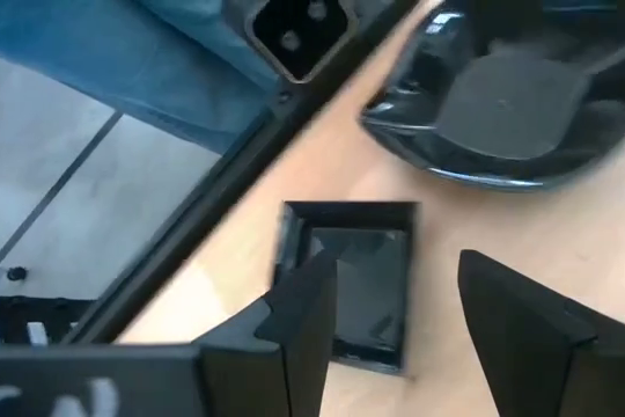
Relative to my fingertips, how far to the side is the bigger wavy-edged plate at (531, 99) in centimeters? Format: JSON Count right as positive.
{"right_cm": 5.7}
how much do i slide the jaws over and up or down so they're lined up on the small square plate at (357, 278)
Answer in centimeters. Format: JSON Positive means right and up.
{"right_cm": -1.1, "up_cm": -2.8}
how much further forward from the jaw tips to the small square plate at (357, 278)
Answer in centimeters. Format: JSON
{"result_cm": 4.3}
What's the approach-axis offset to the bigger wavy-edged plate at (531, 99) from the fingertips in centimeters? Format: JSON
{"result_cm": 5.4}
